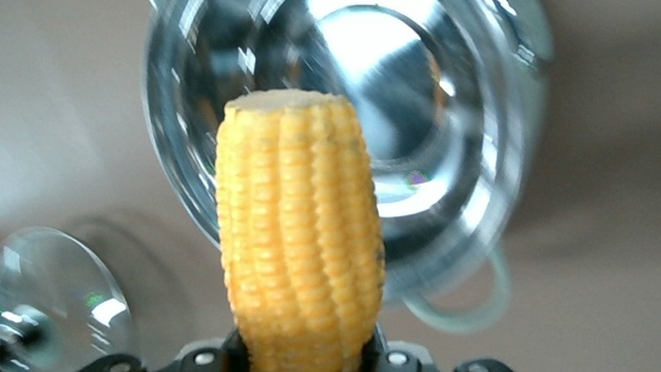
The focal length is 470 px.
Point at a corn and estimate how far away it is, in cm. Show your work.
Pixel: (297, 202)
Edges: (225, 274), (383, 258)
Size in pixels = √((383 − 225)² + (274 − 258)²) = 159 px
Actual size ≈ 4.4 cm
Depth = focal length × actual size / size in pixels = 470 × 4.4 / 159 = 13.0 cm
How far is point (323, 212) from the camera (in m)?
0.123
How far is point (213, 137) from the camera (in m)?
0.327
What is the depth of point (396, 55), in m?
0.349
